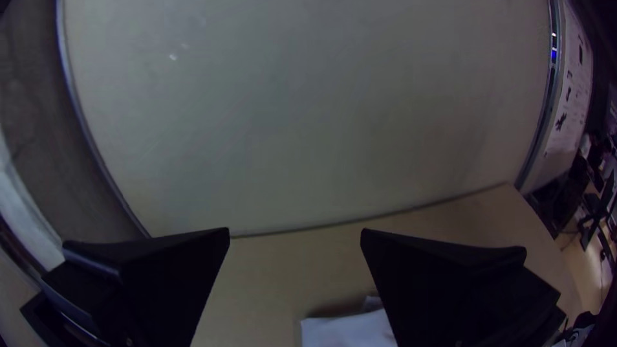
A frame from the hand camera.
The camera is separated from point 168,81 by 32.5 centimetres.
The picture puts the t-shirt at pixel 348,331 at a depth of 35.9 centimetres.
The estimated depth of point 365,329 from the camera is 36.0 centimetres.
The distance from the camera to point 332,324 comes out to 37.9 centimetres.
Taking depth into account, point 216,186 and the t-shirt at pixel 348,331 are 42.4 centimetres apart.
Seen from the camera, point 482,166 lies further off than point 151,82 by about 27.2 centimetres.
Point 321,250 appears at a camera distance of 53.6 centimetres.
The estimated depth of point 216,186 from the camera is 47.7 centimetres.
